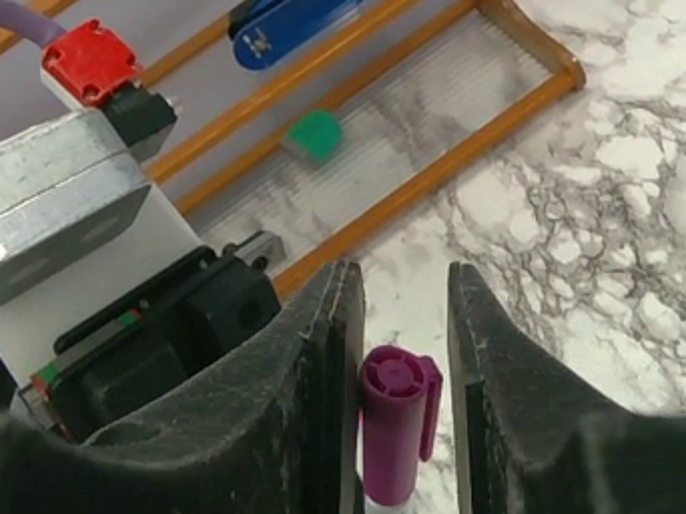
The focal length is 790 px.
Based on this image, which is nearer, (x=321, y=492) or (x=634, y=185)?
(x=321, y=492)

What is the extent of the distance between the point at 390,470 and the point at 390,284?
50.4cm

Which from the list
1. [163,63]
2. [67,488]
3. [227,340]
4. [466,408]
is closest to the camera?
[67,488]

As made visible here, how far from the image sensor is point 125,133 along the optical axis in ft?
0.614

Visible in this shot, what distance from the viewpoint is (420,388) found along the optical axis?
5.31 inches

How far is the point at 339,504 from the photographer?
0.383 ft

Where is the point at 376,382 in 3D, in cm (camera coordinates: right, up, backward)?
(0.6, -2.1, -13.5)

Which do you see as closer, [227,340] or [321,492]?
[321,492]

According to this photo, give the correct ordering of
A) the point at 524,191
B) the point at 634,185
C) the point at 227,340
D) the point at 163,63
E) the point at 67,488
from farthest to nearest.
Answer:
the point at 163,63
the point at 524,191
the point at 634,185
the point at 227,340
the point at 67,488

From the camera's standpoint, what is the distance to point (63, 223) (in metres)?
0.174

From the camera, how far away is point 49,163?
0.177 meters

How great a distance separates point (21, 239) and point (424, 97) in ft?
2.024

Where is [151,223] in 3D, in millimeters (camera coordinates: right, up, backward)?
(-51, 9, -219)

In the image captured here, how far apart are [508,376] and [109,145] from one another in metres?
0.123

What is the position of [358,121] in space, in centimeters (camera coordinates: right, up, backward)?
(1.5, 13.5, -77.7)

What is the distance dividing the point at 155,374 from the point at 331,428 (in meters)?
0.106

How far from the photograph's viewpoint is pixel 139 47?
2.327ft

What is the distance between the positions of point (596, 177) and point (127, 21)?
0.423m

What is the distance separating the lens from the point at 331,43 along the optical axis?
1.970ft

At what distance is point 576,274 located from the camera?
1.882 feet

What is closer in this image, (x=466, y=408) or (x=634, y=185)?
(x=466, y=408)

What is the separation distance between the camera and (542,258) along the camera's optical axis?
23.45 inches
